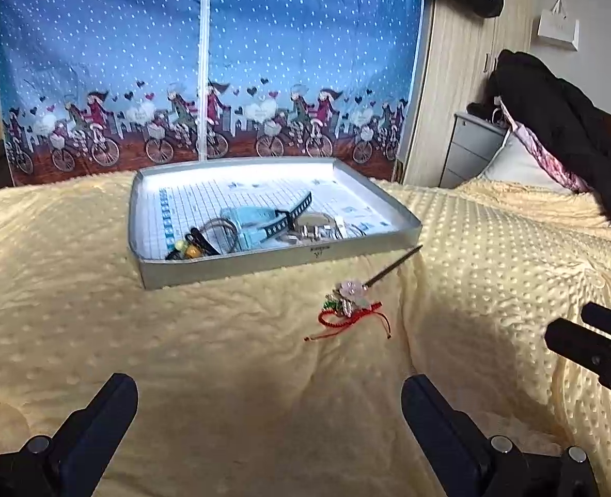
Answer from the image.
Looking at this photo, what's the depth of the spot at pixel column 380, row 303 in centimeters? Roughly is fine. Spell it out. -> thirty-one centimetres
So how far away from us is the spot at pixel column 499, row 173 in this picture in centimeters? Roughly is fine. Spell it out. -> eighty-five centimetres
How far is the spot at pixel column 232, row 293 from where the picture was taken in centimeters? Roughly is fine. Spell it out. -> twenty-eight centimetres
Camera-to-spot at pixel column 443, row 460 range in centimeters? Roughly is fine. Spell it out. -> seven centimetres
